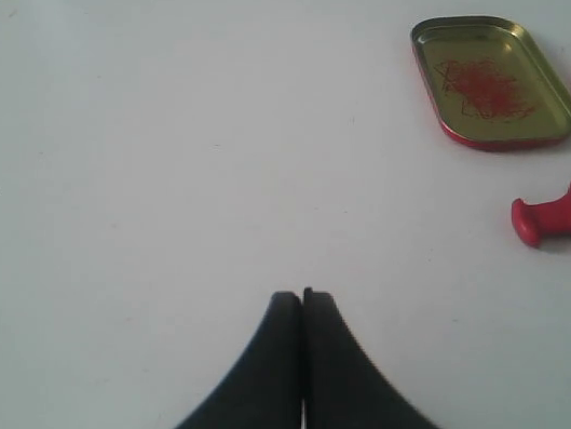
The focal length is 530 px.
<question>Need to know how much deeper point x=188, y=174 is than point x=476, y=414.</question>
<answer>8.7 cm.</answer>
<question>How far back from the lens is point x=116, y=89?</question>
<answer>35.6 cm.</answer>
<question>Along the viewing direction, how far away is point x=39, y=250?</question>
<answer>27.2 cm.</answer>
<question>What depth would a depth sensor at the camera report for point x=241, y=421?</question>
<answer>7.1 cm.</answer>
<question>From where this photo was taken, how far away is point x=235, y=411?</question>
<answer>7.3 cm.</answer>
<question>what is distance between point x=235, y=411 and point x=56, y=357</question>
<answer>19.0 cm.</answer>
